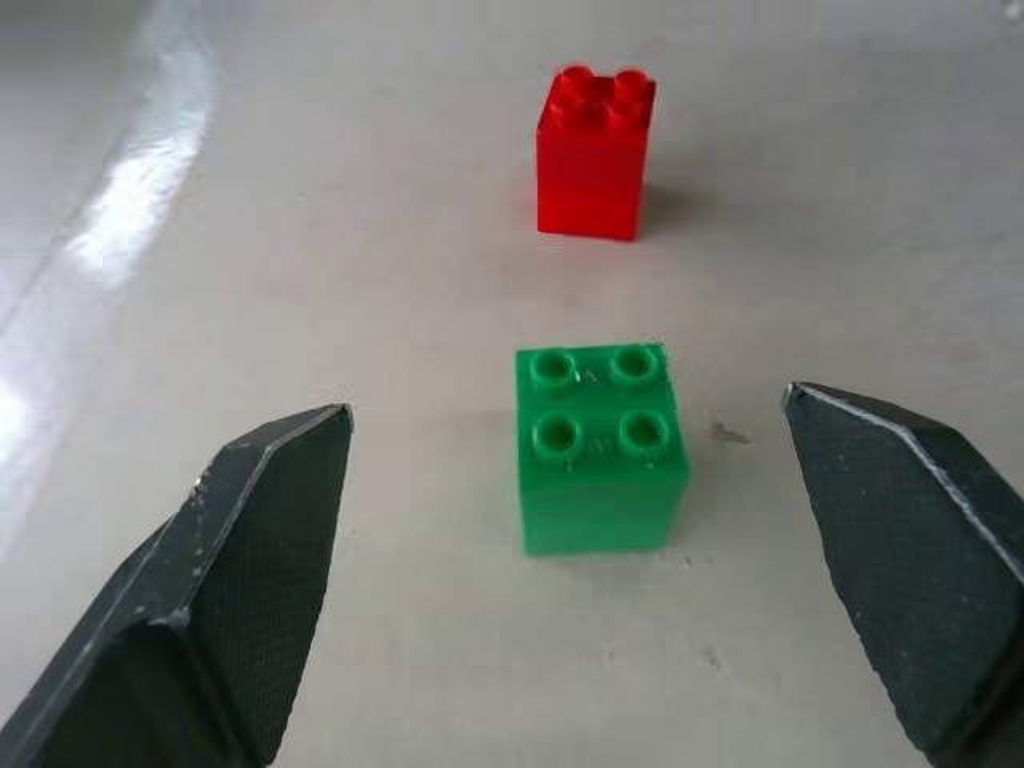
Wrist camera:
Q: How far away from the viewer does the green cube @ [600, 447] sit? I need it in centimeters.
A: 11
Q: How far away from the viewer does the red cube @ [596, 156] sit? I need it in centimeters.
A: 17
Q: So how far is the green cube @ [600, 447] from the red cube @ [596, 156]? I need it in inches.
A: 4
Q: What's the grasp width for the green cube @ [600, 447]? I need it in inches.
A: 1
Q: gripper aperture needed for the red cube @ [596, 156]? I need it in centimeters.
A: 3
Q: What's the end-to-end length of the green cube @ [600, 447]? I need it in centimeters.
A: 4
